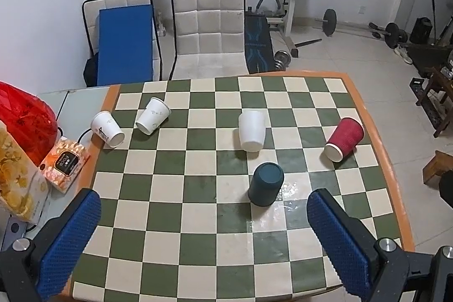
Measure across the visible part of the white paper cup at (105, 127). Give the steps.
Physical span ≈ 10.4 cm
Edge pixels: (96, 114), (117, 145)
Apparent span = √((117 - 96)² + (145 - 114)²) = 37 px
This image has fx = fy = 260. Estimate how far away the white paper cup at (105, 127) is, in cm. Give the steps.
Distance = focal length · physical span / apparent span = 260 · 10.4 / 37 = 73.1 cm
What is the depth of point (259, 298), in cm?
41.8
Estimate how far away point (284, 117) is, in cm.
74.3
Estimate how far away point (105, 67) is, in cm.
124.0
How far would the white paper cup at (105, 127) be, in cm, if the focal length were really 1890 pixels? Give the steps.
Distance = focal length · physical span / apparent span = 1890 · 10.4 / 37 = 531.2 cm
